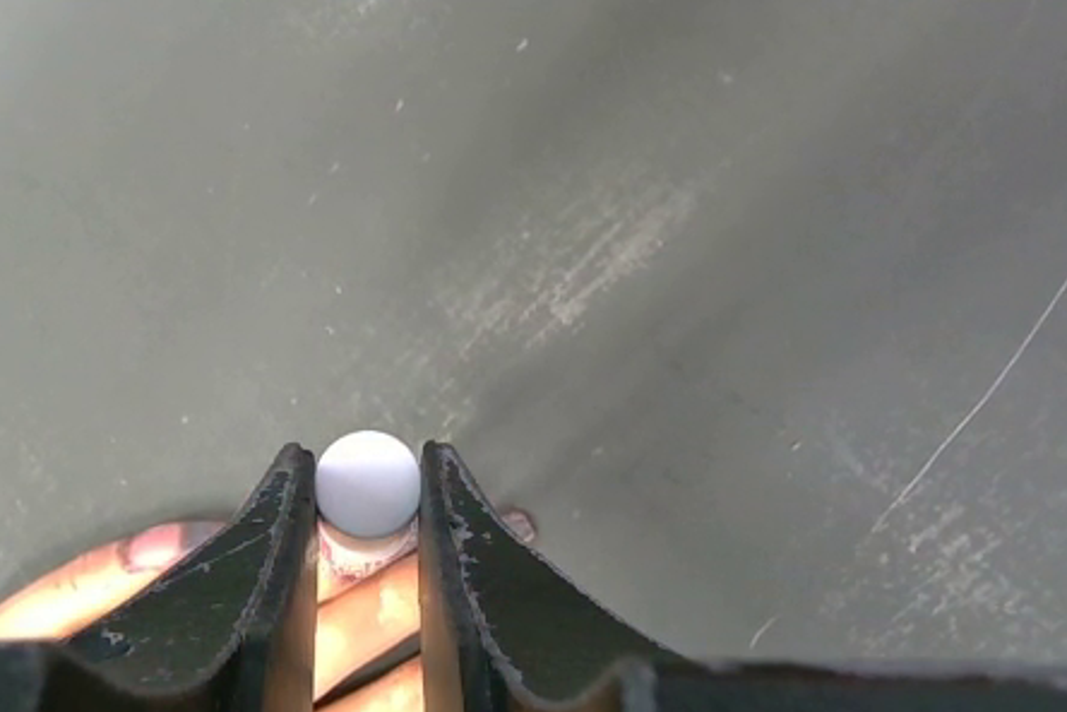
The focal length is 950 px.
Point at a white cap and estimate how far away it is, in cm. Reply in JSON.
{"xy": [368, 472], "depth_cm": 13.4}
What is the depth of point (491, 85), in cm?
18.8
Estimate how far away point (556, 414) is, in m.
0.19
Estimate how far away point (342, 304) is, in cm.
20.4
